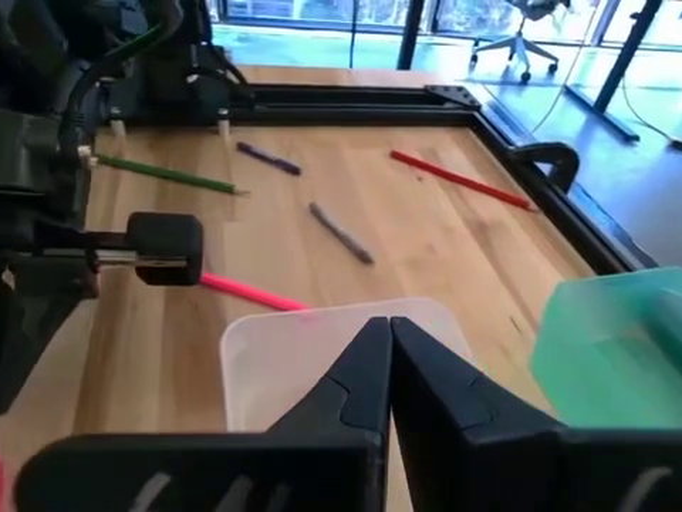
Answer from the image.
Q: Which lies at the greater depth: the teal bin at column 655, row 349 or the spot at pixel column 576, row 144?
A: The spot at pixel column 576, row 144.
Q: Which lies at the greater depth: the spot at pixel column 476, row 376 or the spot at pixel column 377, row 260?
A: The spot at pixel column 377, row 260.
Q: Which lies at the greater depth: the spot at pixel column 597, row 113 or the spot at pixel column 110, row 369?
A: The spot at pixel column 597, row 113.
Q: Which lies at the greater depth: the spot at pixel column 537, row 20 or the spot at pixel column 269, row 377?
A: The spot at pixel column 537, row 20.
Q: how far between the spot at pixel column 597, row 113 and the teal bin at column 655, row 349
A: Roughly 124.2 inches.
